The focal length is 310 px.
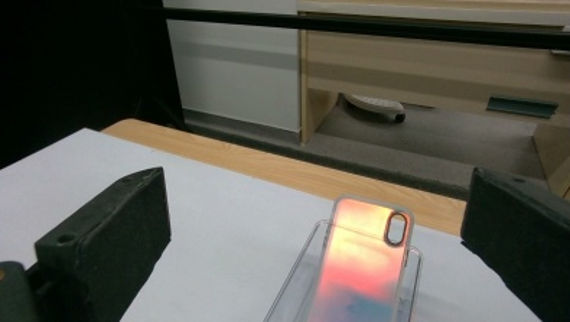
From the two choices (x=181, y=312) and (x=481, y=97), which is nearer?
(x=181, y=312)

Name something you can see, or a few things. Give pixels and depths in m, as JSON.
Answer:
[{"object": "phone case", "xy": [358, 270], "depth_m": 0.278}]

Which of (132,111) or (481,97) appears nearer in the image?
(481,97)

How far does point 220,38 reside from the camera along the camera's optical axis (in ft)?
5.083

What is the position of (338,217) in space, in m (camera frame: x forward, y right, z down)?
(0.301, 0.051, 0.054)

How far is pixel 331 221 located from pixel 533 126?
2.056 metres

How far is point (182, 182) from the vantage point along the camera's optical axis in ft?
1.590

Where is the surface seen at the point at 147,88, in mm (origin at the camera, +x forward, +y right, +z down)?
(1541, -677, -356)

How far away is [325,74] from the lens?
1462 mm

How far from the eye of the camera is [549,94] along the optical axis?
110.3 centimetres

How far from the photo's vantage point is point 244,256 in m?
0.368

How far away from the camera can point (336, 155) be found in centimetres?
161.1

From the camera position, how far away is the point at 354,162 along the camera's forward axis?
155.9cm

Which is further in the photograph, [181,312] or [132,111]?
[132,111]

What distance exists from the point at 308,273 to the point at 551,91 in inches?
49.49

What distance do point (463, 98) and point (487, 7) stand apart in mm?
347

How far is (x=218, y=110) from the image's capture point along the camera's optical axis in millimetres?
1836

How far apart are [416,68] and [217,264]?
120.2 cm
